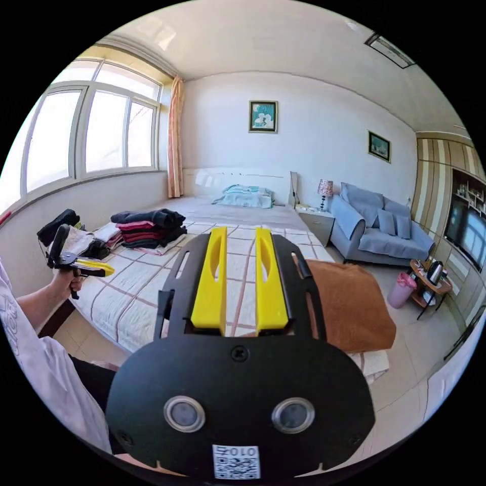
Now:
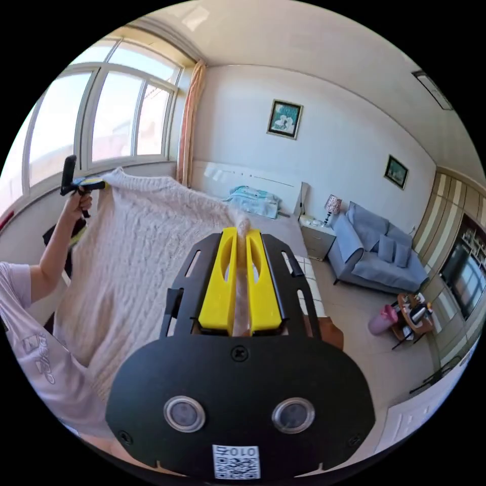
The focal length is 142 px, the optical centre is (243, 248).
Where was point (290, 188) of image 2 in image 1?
[280, 179]
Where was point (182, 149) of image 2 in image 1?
[171, 158]
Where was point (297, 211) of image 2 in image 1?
[291, 200]
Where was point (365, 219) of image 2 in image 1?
[360, 197]
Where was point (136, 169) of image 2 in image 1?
[129, 178]
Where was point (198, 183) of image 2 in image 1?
[190, 189]
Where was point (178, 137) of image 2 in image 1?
[166, 148]
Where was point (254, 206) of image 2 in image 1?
[248, 200]
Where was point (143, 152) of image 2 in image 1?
[134, 164]
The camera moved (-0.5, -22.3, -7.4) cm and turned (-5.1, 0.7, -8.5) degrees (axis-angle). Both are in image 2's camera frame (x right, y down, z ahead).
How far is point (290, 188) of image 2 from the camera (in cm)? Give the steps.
Same point in image 1: (280, 179)
Lens distortion: too large to triangulate
Estimated depth ≈ 201.6 cm
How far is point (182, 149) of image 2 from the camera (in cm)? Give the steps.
Same point in image 1: (171, 158)
Lens distortion: too large to triangulate
Estimated depth ≈ 170.2 cm
